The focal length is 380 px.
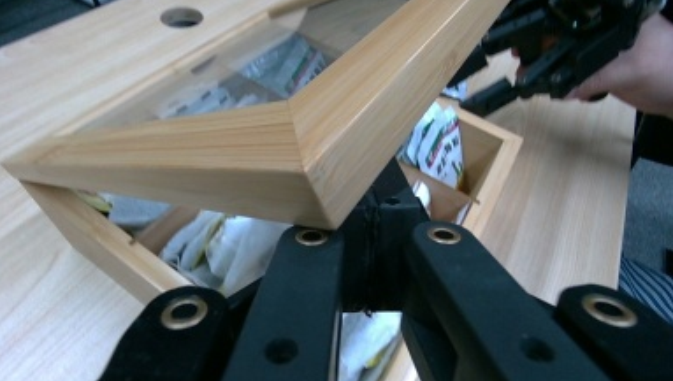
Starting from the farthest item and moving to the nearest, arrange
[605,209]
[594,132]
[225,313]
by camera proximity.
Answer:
[594,132]
[605,209]
[225,313]

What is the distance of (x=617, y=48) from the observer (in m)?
0.269

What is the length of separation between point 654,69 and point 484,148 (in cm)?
14.0

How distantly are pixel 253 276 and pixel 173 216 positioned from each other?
0.055 meters

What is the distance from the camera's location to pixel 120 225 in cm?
20.8

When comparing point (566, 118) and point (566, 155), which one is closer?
point (566, 155)

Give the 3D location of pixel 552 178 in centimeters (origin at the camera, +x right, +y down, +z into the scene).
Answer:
(20.5, -1.2, 36.5)

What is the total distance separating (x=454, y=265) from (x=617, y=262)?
326 millimetres

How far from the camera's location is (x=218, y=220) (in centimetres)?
21.1

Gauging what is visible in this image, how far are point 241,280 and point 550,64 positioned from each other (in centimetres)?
26.1

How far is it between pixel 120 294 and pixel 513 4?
0.370m

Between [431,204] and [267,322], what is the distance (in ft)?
0.673

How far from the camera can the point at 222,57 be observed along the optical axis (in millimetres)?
296

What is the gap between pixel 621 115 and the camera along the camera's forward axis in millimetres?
446

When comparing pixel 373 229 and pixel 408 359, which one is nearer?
pixel 373 229

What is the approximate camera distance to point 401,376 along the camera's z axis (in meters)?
0.170

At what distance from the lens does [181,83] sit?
0.887 feet

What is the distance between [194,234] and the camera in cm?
20.6

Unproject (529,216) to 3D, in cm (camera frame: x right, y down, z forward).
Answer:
(16.7, 2.3, 33.2)

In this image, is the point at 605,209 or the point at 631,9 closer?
the point at 631,9

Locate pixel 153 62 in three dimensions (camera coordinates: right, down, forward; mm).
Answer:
(-194, -136, 396)

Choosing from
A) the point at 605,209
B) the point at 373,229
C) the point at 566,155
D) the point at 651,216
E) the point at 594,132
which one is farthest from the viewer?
the point at 651,216

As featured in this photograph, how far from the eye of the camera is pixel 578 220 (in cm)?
33.7
